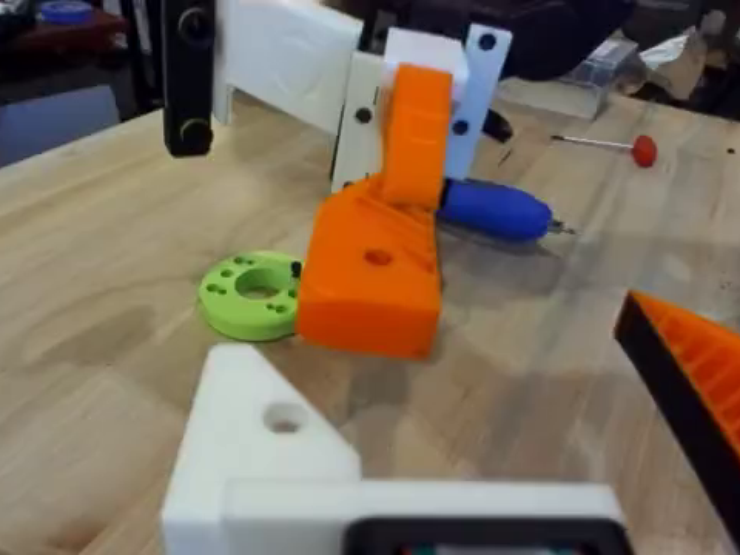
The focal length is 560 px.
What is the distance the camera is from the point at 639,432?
36.0 centimetres

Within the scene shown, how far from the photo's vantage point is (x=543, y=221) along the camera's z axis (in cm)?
50.3

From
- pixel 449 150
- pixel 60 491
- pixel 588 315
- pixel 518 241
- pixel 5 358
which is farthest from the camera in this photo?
pixel 518 241

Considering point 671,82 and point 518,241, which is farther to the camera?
point 671,82

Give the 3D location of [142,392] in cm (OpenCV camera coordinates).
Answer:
(-14.6, 7.4, 35.7)

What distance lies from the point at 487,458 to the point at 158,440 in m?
0.197

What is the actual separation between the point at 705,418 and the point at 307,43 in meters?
0.240

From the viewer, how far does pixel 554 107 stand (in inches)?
31.67

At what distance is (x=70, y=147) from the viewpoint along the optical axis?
625 mm

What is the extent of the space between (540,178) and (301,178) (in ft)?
0.886

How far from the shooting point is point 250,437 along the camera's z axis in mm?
97

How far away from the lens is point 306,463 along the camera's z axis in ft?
0.306

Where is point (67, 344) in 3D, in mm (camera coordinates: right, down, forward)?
(-211, 47, 386)

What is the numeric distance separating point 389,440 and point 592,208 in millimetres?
374

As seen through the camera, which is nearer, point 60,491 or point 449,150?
point 449,150

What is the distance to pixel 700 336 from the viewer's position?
14.1 cm

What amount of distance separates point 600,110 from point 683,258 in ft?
1.204

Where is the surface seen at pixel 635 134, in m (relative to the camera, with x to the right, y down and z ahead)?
(0.357, -0.191, 0.764)

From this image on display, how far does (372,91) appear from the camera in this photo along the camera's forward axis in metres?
0.262

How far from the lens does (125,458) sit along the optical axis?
1.045 ft

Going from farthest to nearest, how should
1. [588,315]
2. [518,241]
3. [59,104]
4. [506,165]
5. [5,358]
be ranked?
[59,104] > [506,165] > [518,241] > [588,315] > [5,358]

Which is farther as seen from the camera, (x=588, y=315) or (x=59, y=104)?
(x=59, y=104)

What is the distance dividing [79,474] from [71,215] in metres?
0.290
